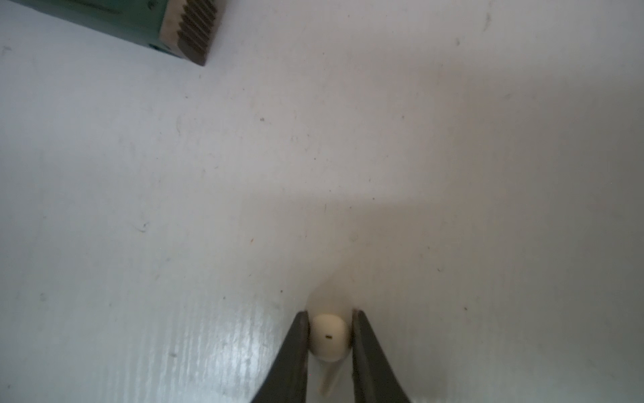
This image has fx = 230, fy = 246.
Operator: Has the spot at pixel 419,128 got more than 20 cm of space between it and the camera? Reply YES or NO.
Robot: NO
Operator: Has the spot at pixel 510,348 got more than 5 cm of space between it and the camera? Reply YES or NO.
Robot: YES
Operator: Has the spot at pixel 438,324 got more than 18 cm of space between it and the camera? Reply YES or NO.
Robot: NO
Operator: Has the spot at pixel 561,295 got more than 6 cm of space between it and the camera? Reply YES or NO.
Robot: YES
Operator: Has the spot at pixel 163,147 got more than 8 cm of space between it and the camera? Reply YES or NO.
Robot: YES
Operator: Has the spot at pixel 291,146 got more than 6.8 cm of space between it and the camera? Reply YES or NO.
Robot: YES
